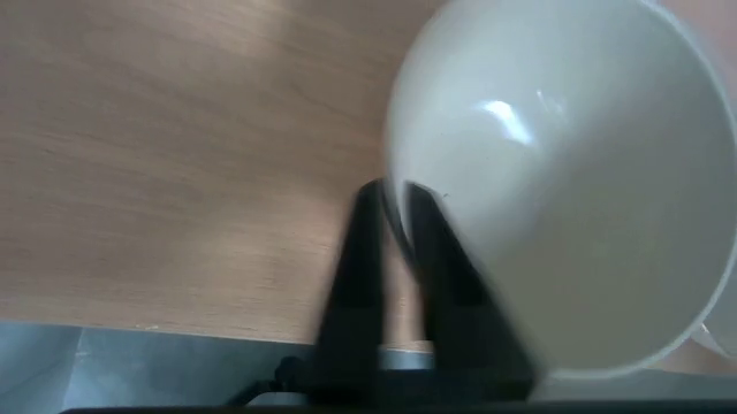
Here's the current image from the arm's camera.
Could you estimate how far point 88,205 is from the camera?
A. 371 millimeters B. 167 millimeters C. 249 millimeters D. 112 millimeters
D
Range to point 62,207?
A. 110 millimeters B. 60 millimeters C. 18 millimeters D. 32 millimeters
A
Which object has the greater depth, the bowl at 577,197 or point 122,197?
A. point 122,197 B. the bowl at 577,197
B
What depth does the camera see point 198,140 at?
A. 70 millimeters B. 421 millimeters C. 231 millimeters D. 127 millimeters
D
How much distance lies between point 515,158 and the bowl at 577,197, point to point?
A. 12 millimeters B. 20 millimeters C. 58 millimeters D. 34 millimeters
D
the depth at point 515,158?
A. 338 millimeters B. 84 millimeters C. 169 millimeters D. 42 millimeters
C
